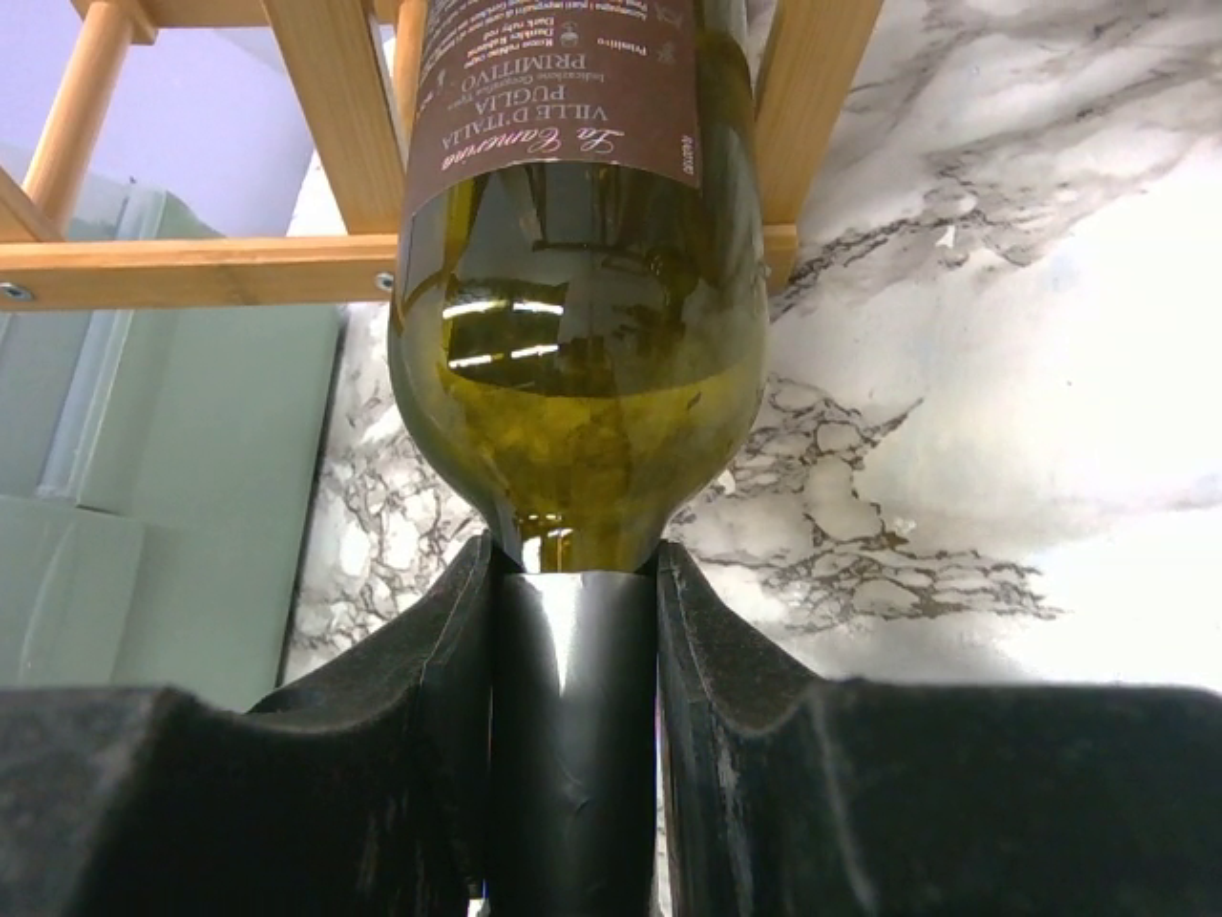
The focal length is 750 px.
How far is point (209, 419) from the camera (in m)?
0.358
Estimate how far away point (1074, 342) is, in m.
0.163
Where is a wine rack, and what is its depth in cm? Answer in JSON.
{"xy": [358, 106], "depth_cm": 17.3}
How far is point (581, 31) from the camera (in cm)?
12.9
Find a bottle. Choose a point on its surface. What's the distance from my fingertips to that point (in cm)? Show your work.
Where the fingertips would meet: at (587, 562), depth ≈ 14.9 cm
Bottle: at (579, 304), depth ≈ 11.5 cm
Ahead = object depth - fingertip depth = 11.5 - 14.9 = -3.4 cm
Right of the fingertips ≈ 0.0 cm
Down from the fingertips ≈ -4.4 cm
Distance = √(ahead² + right² + down²) = √((-3.4)² + 0.0² + (-4.4)²) = 5.6 cm
